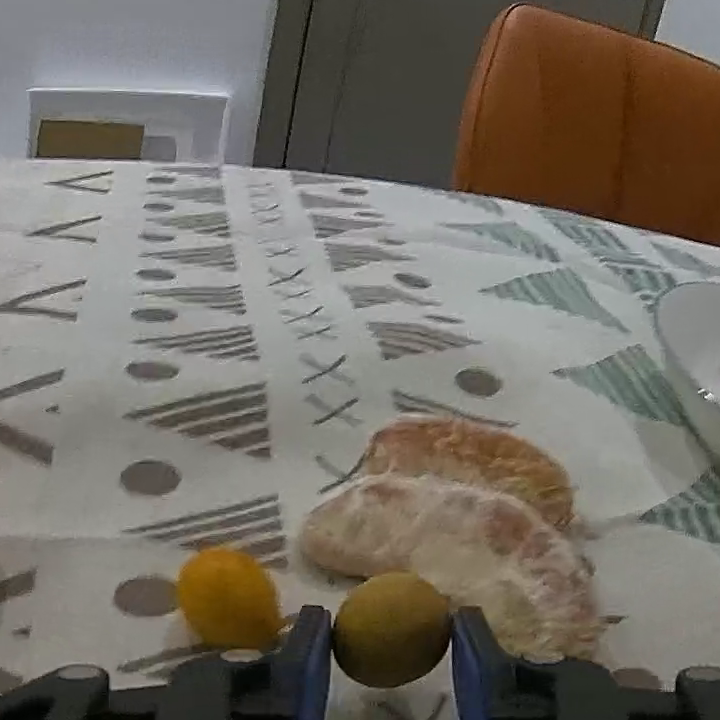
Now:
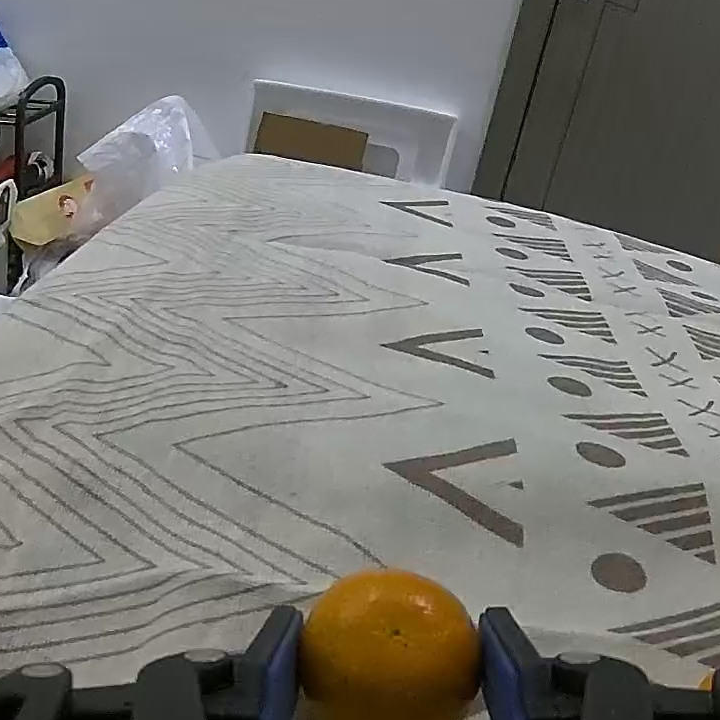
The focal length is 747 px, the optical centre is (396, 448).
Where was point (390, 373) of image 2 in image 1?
out of view
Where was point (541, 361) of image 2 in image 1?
[137, 298]
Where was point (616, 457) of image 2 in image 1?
[170, 370]
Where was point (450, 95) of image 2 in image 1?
[220, 75]
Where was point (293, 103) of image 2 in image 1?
[68, 106]
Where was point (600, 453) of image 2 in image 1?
[152, 369]
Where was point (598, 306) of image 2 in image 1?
[232, 240]
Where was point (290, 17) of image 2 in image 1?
[58, 22]
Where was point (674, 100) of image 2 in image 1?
[446, 48]
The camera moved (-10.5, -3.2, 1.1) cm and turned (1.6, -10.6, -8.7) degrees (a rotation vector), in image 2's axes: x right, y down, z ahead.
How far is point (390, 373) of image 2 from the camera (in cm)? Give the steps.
Same point in image 1: out of view, so can't triangulate
Depth by eye ≈ 27.9 cm
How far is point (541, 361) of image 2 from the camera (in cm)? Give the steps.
Same point in image 1: (137, 298)
Lens distortion: too large to triangulate
Depth by eye ≈ 30.8 cm
